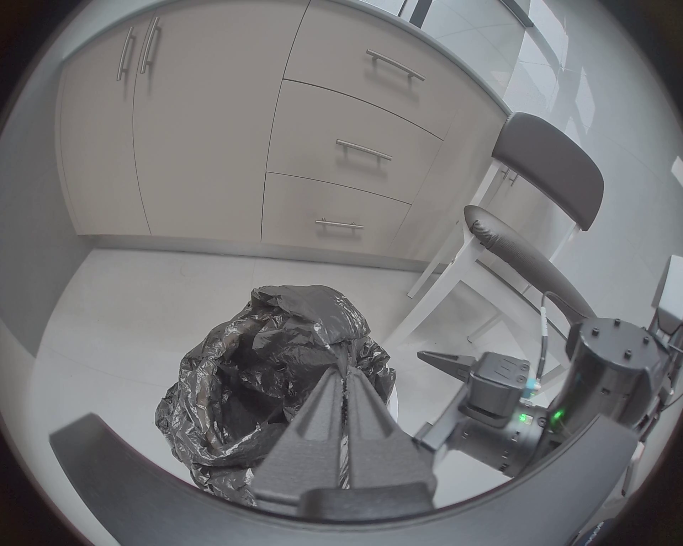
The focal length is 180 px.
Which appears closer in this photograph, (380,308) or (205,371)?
(205,371)

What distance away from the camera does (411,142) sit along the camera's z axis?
415mm

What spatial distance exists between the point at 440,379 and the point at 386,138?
73.1 centimetres

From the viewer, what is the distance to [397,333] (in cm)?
38.0

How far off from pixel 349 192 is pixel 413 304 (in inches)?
20.01

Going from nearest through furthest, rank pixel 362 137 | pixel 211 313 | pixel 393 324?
pixel 362 137 → pixel 211 313 → pixel 393 324

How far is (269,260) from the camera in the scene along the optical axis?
0.667 metres

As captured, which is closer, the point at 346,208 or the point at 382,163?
the point at 382,163

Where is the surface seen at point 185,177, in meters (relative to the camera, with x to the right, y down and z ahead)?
(-0.400, -0.246, 0.348)

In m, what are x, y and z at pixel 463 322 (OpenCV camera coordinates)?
(0.566, 0.224, 0.736)

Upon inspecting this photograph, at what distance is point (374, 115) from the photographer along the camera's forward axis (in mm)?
355

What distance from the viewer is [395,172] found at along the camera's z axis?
1.558 feet

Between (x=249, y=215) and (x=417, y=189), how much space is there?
51.6cm

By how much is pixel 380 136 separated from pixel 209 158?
1.409 ft

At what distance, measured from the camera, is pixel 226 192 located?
411mm

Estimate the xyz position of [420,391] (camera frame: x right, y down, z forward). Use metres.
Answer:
(0.232, 0.345, 0.453)

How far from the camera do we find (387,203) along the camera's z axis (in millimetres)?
548

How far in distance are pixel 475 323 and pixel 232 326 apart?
98.5cm

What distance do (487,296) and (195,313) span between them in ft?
2.196

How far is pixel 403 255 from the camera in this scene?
73.6cm

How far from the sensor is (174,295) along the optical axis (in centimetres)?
43.1

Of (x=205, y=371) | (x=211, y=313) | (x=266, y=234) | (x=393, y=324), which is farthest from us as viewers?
(x=393, y=324)

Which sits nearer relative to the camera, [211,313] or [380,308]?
[211,313]
